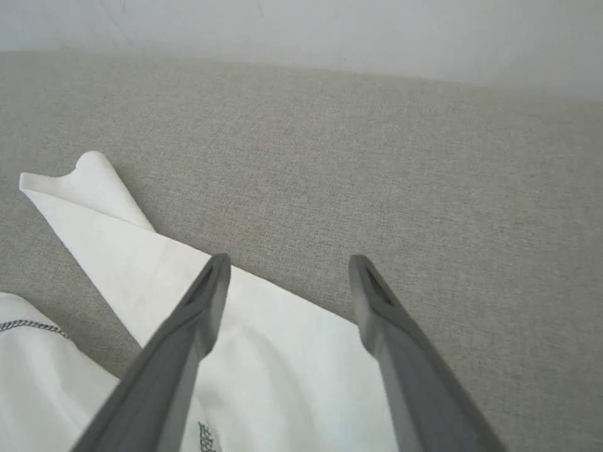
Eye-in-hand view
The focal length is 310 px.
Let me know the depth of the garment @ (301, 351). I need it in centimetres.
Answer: 18.3 cm
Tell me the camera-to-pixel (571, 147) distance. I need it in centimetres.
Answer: 27.3 cm
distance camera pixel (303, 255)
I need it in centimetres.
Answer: 22.1 cm
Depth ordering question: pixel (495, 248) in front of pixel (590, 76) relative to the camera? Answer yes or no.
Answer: yes
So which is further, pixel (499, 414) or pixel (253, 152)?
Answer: pixel (253, 152)
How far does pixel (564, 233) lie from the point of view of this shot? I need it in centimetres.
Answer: 22.5 cm
